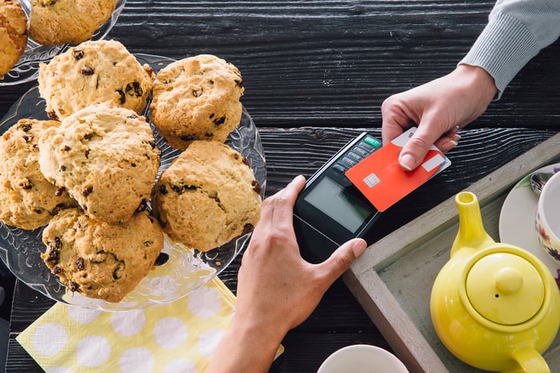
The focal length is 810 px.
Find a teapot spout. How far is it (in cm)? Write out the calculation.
Position in the image: (470, 224)
Edges: (466, 191), (474, 250)
Apparent span = √((474 - 466)² + (250 - 191)²) = 60 px
Physical span ≈ 5.7 cm
Distance from the camera = focal length × physical span / apparent span = 810 × 5.7 / 60 = 77.0 cm
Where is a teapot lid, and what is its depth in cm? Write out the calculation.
Position in the image: (505, 288)
Edges: (468, 272), (542, 304)
Apparent span = √((542 - 468)² + (304 - 272)²) = 81 px
Physical span ≈ 7.3 cm
Distance from the camera = focal length × physical span / apparent span = 810 × 7.3 / 81 = 73.0 cm
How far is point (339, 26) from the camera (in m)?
0.984
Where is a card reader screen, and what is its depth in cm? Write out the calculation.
Position in the image: (338, 204)
Edges: (313, 188), (364, 220)
Apparent span = √((364 - 313)² + (220 - 188)²) = 60 px
Physical span ≈ 6.6 cm
Distance from the camera = focal length × physical span / apparent span = 810 × 6.6 / 60 = 89.1 cm
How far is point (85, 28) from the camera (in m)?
0.806
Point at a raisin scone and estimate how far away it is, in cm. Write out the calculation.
Position in the image: (102, 160)
Edges: (49, 128), (150, 192)
Apparent span = √((150 - 49)² + (192 - 128)²) = 120 px
Physical span ≈ 10.1 cm
Distance from the camera = focal length × physical span / apparent span = 810 × 10.1 / 120 = 68.2 cm
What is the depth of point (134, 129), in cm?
70.3
